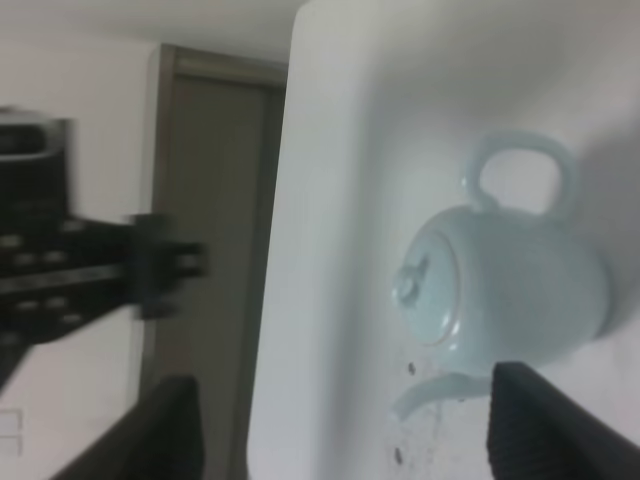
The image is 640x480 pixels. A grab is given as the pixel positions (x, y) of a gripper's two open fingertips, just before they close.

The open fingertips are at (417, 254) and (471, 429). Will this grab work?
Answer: No

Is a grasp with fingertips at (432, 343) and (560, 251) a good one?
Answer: Yes

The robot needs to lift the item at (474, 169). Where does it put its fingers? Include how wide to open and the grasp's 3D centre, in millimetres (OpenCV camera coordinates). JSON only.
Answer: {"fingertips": [[455, 202], [530, 383]], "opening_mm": 85, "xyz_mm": [66, 17, 241]}

